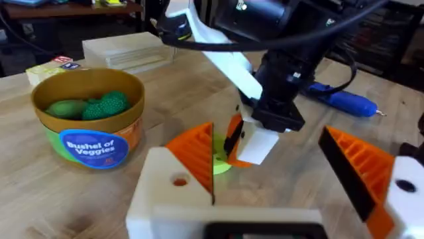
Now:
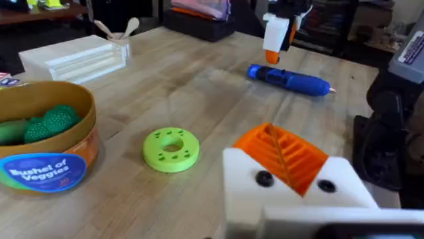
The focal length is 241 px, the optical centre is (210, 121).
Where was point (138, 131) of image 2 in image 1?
[176, 126]
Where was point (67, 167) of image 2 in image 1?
[113, 148]
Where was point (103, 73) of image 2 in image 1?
[151, 68]
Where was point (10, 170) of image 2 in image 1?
[67, 142]
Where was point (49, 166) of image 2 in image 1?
[99, 144]
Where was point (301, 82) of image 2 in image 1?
[345, 100]
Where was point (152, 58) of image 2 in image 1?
[196, 59]
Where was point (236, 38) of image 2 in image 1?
hidden
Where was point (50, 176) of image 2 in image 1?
[98, 153]
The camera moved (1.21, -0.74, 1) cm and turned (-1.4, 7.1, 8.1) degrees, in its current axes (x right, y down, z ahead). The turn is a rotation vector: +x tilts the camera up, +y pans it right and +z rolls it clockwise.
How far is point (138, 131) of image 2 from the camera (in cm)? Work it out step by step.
In image 1: (176, 126)
Lens distortion: small
Corrected for the turn = (176, 126) rotated by (1.4, -7.1, -8.1) degrees = (146, 127)
Parallax in x = 146 - 138 = 8 px, too small to triangulate
Depth by eye: about 43.0 cm
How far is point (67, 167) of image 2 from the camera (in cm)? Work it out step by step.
In image 1: (113, 148)
Lens distortion: small
Corrected for the turn = (113, 148) rotated by (1.4, -7.1, -8.1) degrees = (82, 160)
Parallax in x = 82 - 67 = 15 px
Pixels from centre = 82 - 210 = -128 px
Depth = (focal length * move right - pixels from centre * move ahead) / parallax = (241 * 1.21 - (-128) * 1) / 15 = (291.61 - (-128)) / 15 = 419.61 / 15 = 28.0 cm
